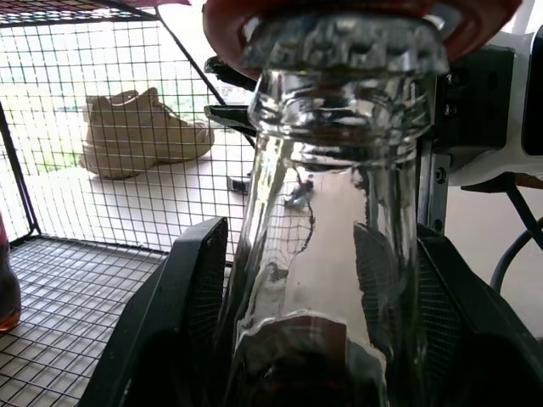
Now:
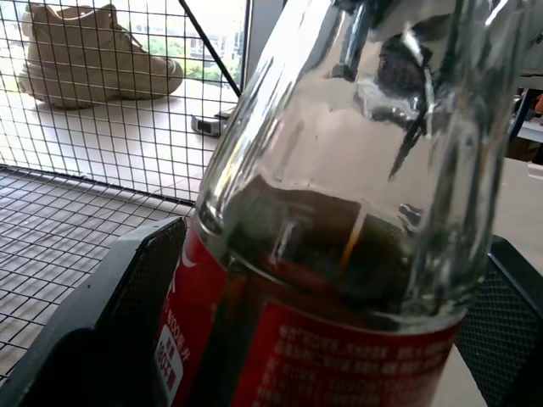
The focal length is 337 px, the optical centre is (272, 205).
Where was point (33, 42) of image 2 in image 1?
[89, 126]
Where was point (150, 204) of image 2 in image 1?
hidden
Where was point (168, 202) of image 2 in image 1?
hidden
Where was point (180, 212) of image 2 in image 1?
hidden
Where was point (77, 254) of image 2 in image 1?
hidden
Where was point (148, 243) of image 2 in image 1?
on the gripper
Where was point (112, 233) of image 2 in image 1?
hidden
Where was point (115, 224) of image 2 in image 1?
hidden
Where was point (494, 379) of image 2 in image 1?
on the gripper
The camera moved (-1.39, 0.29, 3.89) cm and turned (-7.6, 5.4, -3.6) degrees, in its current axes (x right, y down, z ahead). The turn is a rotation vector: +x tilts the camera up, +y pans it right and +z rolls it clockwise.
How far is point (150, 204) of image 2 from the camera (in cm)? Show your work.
Same point in image 1: hidden, so can't triangulate
Estimated depth ≈ 26.6 cm
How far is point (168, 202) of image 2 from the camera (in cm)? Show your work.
Same point in image 1: hidden, so can't triangulate
Estimated depth ≈ 27.3 cm
